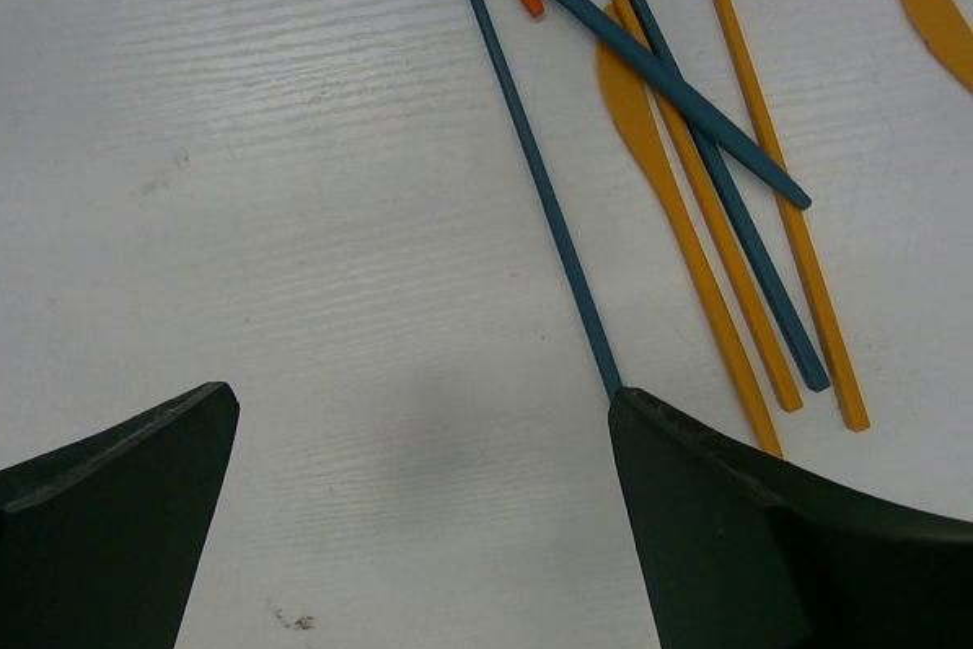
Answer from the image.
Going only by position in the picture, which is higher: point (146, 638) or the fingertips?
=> The fingertips.
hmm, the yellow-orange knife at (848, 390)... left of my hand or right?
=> Right.
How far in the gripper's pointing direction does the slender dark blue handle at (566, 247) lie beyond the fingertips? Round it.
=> Around 9cm.
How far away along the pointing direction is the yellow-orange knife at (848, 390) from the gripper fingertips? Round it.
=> Around 5cm.
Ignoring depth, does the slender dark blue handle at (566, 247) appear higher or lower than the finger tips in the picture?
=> Higher.
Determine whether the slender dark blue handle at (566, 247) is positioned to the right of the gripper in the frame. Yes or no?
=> Yes.
